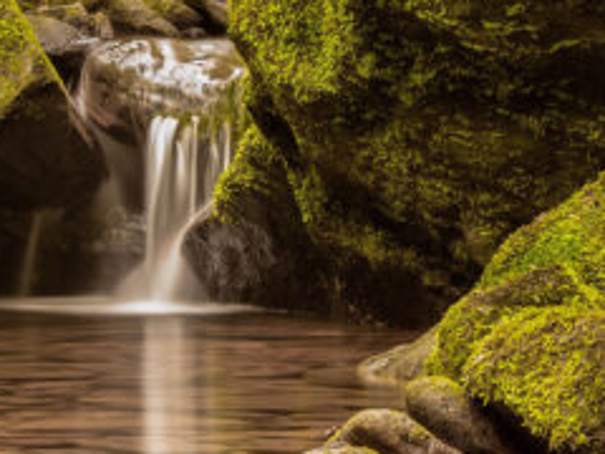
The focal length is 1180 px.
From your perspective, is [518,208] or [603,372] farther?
[518,208]

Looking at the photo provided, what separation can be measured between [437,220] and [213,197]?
4.75 metres

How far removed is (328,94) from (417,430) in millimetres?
5370

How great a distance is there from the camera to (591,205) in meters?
8.04

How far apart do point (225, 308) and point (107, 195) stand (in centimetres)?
282

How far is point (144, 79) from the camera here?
15.9 m

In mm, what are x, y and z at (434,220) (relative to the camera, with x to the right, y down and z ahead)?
(1098, -48, 10215)

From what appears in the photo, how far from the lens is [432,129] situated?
9.74 metres

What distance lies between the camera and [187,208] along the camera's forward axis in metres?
15.3

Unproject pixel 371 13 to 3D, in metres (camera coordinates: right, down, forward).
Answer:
(0.52, -1.65, 9.43)

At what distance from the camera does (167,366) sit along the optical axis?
8.95 meters

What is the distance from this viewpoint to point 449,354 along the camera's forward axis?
21.0 feet

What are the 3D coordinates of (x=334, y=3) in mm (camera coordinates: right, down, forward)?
(238, -1782, 9685)

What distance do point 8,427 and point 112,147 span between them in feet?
33.6

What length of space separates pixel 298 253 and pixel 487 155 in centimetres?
448

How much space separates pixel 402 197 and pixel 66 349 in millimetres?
3167

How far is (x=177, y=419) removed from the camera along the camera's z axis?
646 centimetres

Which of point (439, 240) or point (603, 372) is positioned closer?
point (603, 372)

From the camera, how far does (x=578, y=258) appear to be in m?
7.47

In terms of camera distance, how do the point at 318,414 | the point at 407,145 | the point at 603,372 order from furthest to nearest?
the point at 407,145 > the point at 318,414 > the point at 603,372

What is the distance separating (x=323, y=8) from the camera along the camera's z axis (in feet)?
32.5

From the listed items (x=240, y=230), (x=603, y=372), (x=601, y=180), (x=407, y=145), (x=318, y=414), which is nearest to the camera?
(x=603, y=372)

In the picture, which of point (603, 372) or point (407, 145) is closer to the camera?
point (603, 372)
